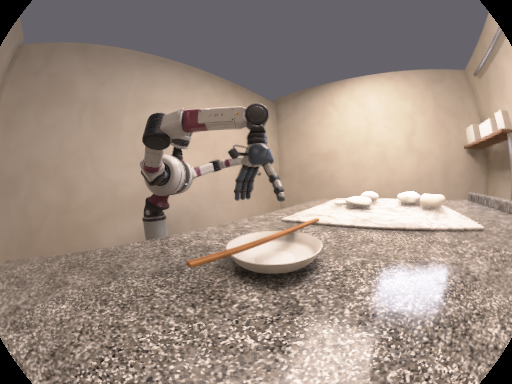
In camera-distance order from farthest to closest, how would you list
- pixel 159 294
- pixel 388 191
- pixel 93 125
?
pixel 388 191 > pixel 93 125 > pixel 159 294

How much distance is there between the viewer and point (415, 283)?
8.98 inches

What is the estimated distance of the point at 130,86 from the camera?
120.2 centimetres

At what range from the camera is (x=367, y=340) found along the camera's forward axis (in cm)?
14.7

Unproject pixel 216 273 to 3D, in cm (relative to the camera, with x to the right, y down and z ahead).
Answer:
(-9.7, 20.1, 40.0)

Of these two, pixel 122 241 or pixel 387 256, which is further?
pixel 122 241

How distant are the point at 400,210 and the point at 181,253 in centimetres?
121.4

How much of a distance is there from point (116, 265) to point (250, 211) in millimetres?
2177

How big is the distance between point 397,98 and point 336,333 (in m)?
2.821

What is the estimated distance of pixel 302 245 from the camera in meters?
0.519

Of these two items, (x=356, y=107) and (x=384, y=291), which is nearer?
(x=384, y=291)

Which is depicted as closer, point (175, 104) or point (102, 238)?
point (102, 238)

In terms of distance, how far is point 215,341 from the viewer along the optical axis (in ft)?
0.600

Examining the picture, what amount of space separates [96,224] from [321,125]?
3076 mm

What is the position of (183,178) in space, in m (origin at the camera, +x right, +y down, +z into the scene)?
(-0.410, -0.076, 0.946)

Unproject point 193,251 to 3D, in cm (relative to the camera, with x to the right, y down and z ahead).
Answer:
(-20.9, 19.9, 54.6)

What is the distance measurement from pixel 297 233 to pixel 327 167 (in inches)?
87.98

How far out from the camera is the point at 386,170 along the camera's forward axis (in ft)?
6.364

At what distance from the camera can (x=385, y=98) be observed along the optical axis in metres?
1.795

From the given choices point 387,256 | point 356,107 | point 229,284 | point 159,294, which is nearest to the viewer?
point 159,294

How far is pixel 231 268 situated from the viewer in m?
0.429

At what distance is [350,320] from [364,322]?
2.4cm

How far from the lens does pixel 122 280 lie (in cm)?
30.8
